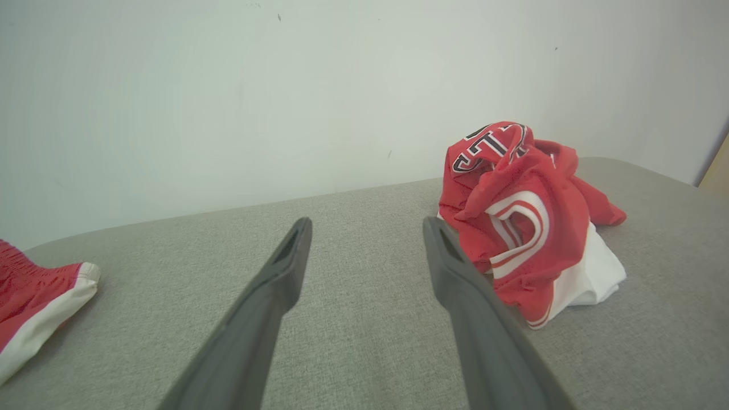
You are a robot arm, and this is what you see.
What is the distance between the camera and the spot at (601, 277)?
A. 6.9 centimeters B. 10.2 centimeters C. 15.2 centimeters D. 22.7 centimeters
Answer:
D. 22.7 centimeters
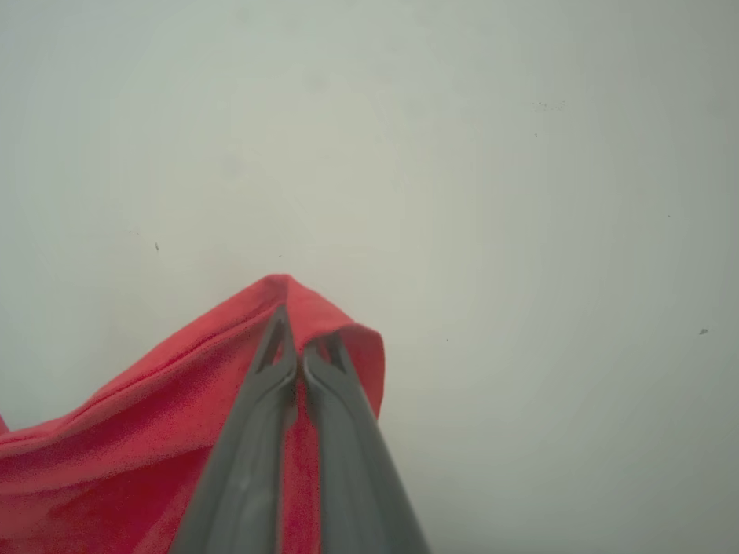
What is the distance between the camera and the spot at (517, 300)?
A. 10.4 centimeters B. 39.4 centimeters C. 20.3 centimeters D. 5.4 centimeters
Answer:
B. 39.4 centimeters
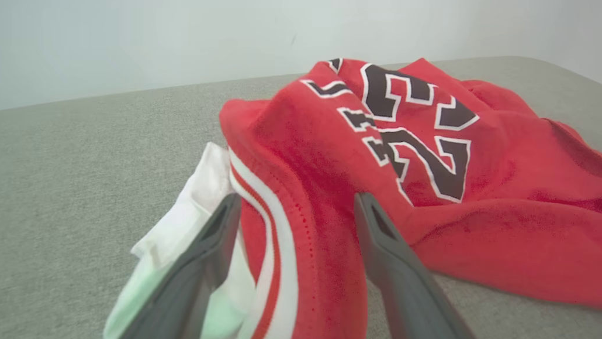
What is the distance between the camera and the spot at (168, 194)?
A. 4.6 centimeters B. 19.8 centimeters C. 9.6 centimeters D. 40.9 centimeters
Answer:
B. 19.8 centimeters
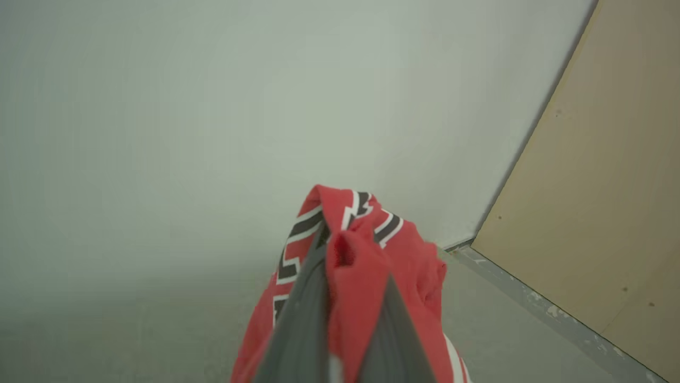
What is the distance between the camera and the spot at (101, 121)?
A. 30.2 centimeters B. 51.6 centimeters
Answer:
A. 30.2 centimeters
